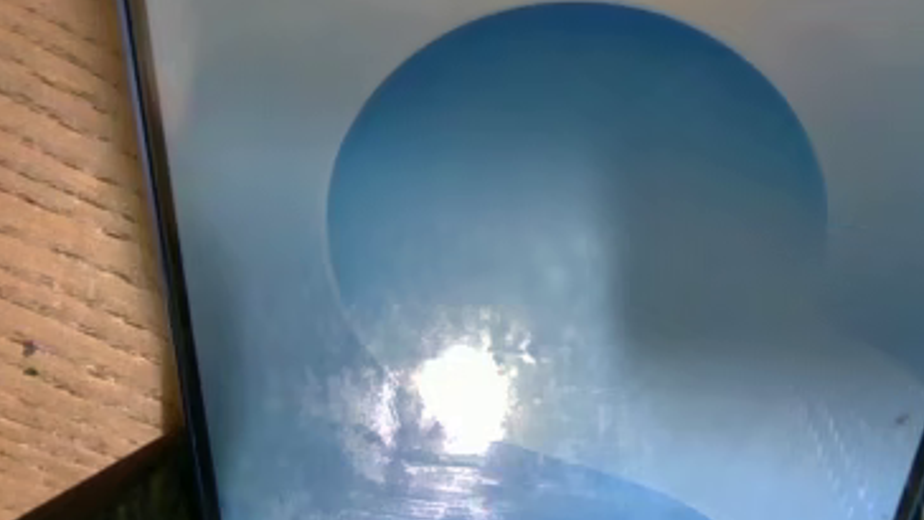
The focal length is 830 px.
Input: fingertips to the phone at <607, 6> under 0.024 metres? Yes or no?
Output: no
